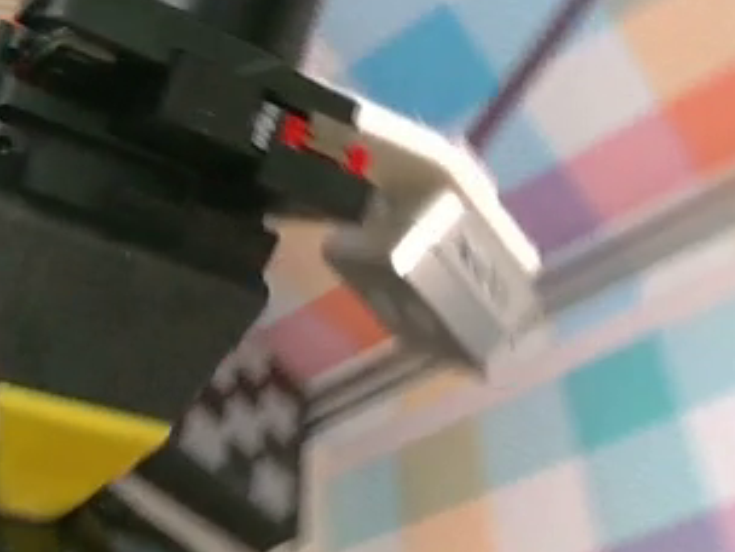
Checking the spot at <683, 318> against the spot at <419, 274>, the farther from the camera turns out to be the spot at <683, 318>.
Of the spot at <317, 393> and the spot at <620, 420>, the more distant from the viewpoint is the spot at <317, 393>.
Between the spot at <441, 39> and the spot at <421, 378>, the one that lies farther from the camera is the spot at <421, 378>.
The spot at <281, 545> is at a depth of 80.1 centimeters.
